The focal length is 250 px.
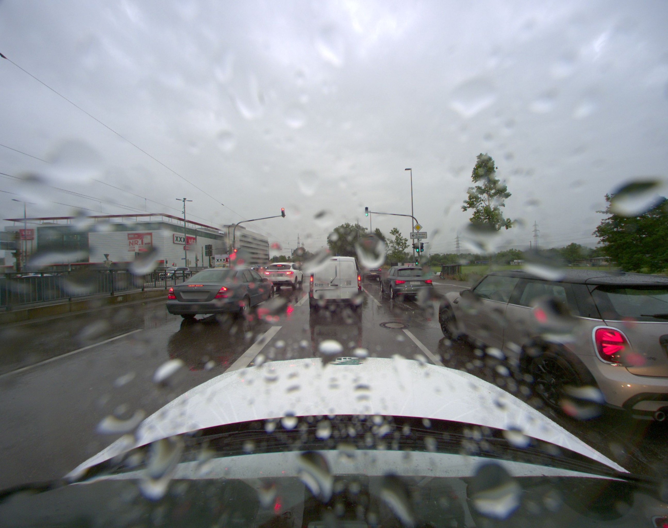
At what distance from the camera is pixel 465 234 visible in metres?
21.7

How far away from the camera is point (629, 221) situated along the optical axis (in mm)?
28478

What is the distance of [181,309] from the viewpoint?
19.9 feet

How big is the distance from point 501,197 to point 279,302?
15505mm

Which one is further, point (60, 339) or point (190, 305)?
point (60, 339)

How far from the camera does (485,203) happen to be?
1661cm

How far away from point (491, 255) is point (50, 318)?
2046 cm

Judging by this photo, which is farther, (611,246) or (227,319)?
(611,246)

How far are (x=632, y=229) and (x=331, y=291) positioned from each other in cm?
4084

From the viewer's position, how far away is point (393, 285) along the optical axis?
10.1 meters

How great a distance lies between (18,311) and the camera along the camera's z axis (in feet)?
21.1

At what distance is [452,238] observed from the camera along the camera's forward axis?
22.1 m

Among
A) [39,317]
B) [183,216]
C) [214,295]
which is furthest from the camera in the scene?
[183,216]

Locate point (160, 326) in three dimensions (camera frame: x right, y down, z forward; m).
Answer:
(-4.27, 1.51, 6.00)

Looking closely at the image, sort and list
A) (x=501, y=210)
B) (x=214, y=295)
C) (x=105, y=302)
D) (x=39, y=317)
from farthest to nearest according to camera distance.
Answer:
1. (x=501, y=210)
2. (x=105, y=302)
3. (x=39, y=317)
4. (x=214, y=295)

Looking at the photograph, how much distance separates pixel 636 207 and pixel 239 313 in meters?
43.4

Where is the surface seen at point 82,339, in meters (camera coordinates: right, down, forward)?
(-8.33, 2.46, 8.14)

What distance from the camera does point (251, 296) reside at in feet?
25.1

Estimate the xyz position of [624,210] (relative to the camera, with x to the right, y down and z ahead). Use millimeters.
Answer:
(33826, -6099, 29574)

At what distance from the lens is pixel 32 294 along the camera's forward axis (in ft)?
22.6

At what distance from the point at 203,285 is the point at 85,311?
5124mm

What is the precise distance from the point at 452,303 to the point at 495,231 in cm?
1513

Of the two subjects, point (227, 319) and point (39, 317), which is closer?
point (227, 319)
